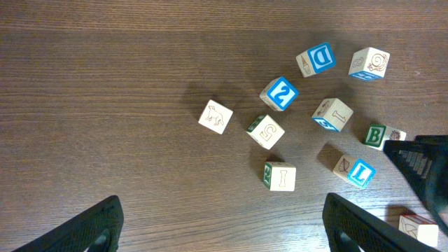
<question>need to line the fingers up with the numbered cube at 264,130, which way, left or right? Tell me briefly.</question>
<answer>With the gripper as reference, the numbered cube at 264,130 sits to the right.</answer>
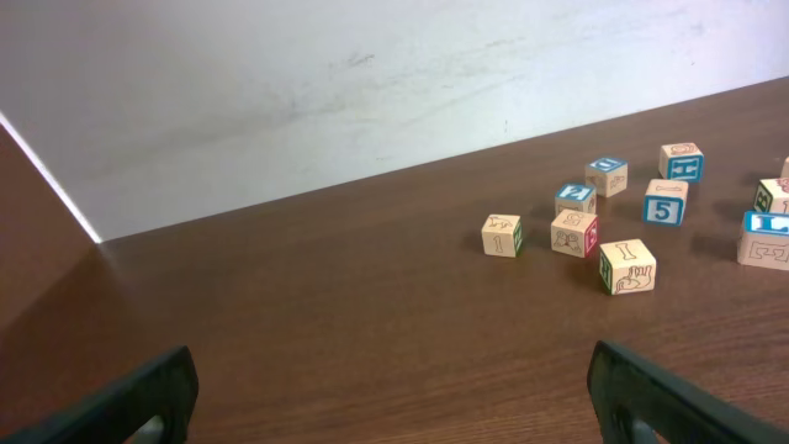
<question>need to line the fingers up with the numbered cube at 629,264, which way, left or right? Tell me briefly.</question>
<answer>With the gripper as reference, the numbered cube at 629,264 sits to the right.</answer>
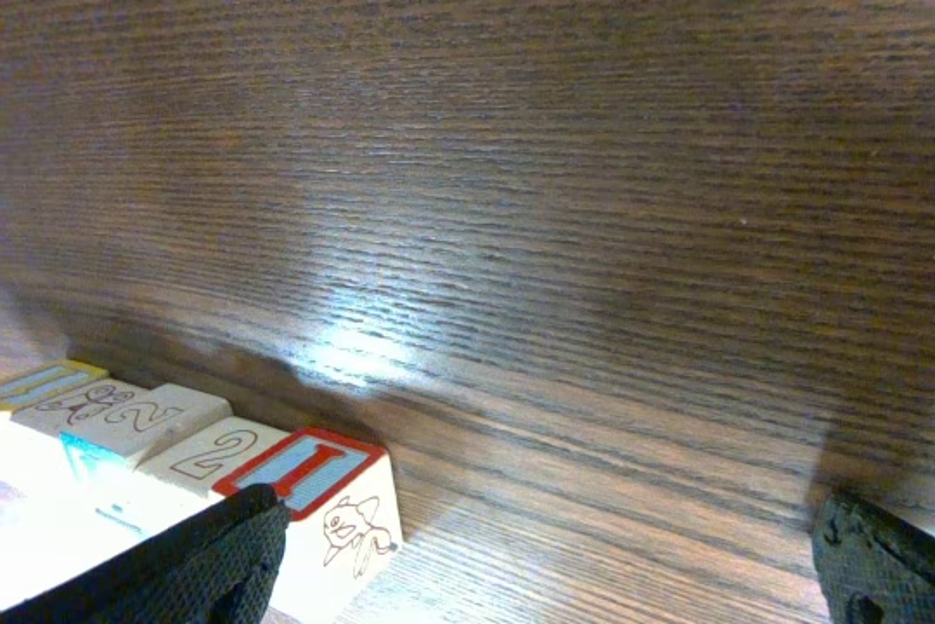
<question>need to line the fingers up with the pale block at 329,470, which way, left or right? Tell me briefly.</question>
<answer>With the gripper as reference, the pale block at 329,470 sits to the left.</answer>
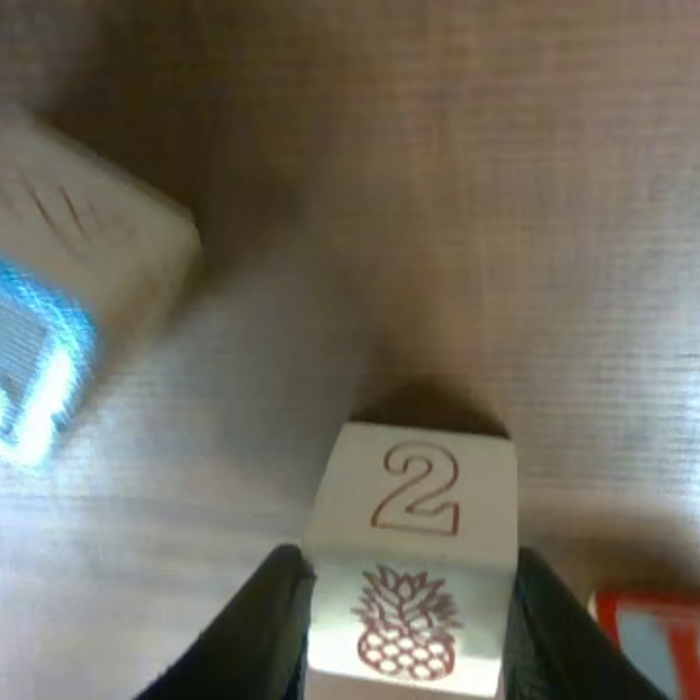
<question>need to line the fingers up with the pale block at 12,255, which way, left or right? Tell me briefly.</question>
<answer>With the gripper as reference, the pale block at 12,255 sits to the left.</answer>
